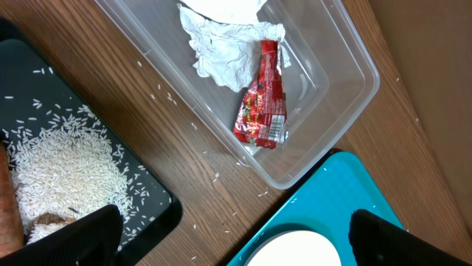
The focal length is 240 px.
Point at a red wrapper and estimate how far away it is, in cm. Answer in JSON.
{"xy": [261, 119], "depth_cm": 31.4}
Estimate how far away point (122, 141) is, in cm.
27.8
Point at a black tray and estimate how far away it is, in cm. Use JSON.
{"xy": [26, 85], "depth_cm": 24.4}
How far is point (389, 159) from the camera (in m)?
0.443
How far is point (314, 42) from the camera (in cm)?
33.2
